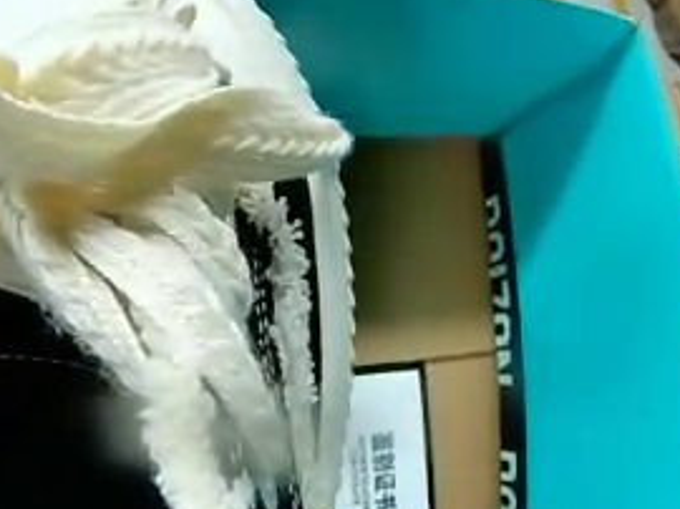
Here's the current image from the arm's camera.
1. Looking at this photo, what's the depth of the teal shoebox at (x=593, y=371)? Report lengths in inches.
9.2 inches.
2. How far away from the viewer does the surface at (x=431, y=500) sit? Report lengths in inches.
11.3 inches.
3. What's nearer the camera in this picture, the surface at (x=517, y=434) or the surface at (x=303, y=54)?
The surface at (x=303, y=54).
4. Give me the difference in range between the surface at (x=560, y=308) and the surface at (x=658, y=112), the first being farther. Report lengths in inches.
2.5 inches.
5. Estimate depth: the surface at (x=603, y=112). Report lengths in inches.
9.0 inches.
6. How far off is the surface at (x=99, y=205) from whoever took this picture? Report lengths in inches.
2.5 inches.
